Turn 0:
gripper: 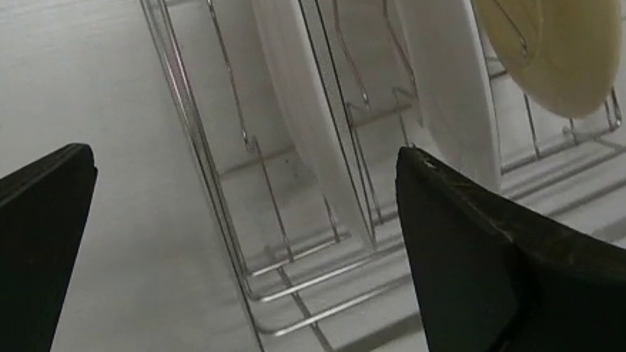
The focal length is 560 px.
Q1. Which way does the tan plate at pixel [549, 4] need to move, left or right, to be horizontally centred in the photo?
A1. Left.

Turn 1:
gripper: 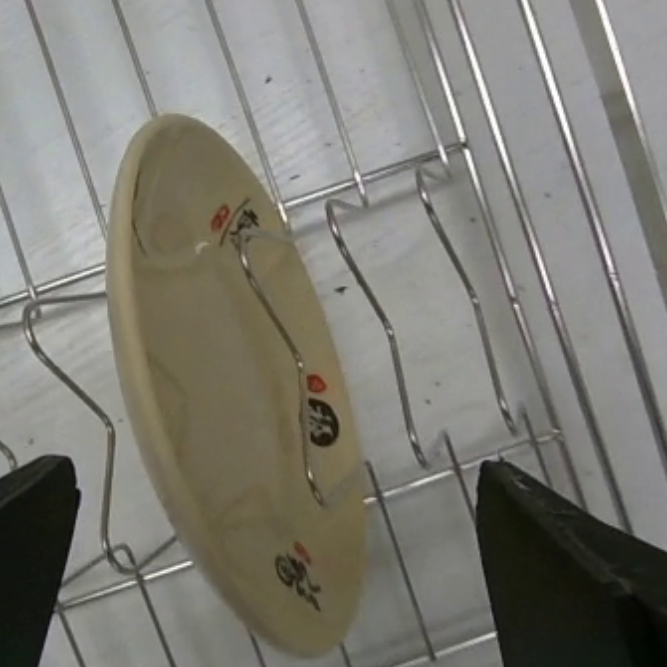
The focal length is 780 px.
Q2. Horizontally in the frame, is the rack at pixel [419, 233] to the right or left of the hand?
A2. Right.

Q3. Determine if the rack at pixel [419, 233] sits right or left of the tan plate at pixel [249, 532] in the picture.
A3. Right.

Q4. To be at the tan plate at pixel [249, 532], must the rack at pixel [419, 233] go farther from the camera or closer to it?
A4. Closer.

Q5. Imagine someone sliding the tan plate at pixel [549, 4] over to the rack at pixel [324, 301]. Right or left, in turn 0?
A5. Left.

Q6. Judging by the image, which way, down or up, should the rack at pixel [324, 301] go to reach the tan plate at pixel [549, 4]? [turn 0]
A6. Up.

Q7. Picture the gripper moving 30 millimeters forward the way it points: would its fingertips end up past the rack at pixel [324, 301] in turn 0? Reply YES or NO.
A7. NO.

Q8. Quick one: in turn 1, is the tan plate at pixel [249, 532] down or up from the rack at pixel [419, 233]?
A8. Down.

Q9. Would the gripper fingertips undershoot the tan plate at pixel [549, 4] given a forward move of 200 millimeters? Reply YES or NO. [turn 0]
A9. NO.

